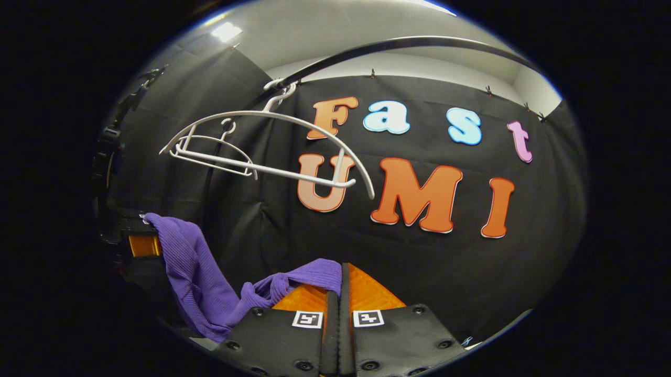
I'm checking: pixel (292, 250) further than 40 centimetres from the camera? (Y/N) -> Y
how far past pixel (255, 245) is pixel (306, 98), depth-wise
Answer in centimeters. Roughly is fine. -> 25 centimetres
Report the depth value at pixel (246, 256). Answer in centimeters. Roughly is fine. -> 81 centimetres
When you look at this photo, can you tell me which of the two, pixel (472, 150) or pixel (274, 191), is positioned farther away from the camera that took it? -> pixel (274, 191)
Is distance camera to pixel (315, 81) smaller than 80 centimetres? (Y/N) -> N
